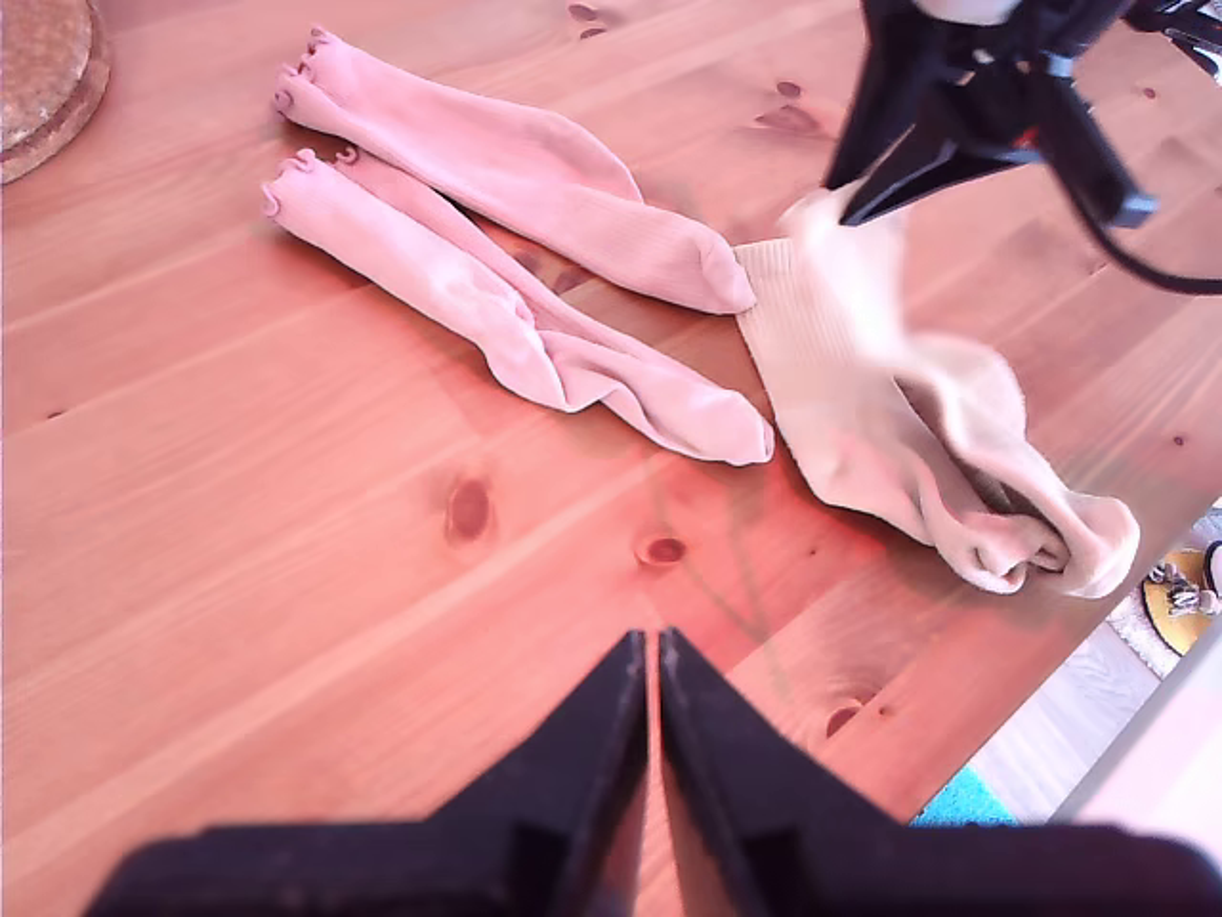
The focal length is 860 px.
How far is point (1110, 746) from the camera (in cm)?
36.9
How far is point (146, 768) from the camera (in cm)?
28.9
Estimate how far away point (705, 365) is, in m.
0.41
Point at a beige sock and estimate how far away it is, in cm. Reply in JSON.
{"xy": [902, 425], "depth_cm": 39.6}
